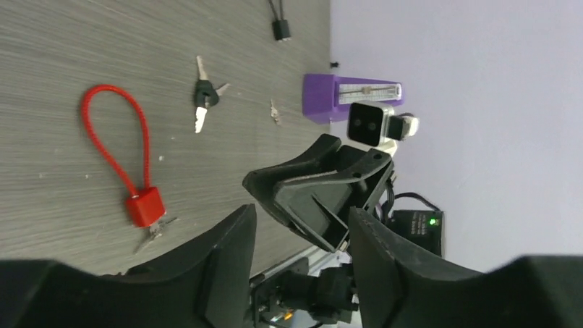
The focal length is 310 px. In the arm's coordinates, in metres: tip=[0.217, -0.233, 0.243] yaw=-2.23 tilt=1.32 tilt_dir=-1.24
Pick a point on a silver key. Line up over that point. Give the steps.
Silver key: pixel (154, 231)
Spot straight below the gripper: (35, 205)
Error right in the picture ≈ 0.112 m
Error up in the picture ≈ -0.031 m
Picture right, in the arm's axes = (cos(yaw), sin(yaw)) = (cos(-2.23), sin(-2.23)) = (-0.612, -0.790)
Picture up, in the arm's axes = (-sin(yaw), cos(yaw)) = (0.790, -0.612)
Move = error right · picture right + error up · picture up = 0.112 · (-0.612, -0.790) + (-0.031) · (0.790, -0.612) = (-0.093, -0.070) m
New position = tip + move = (0.217, -0.233) + (-0.093, -0.070) = (0.124, -0.303) m
Distance to move = √((-0.093)² + (-0.070)²) = 0.116 m
Lined up before the move (within 0.02 m)? 0.116 ≥ 0.02, so no
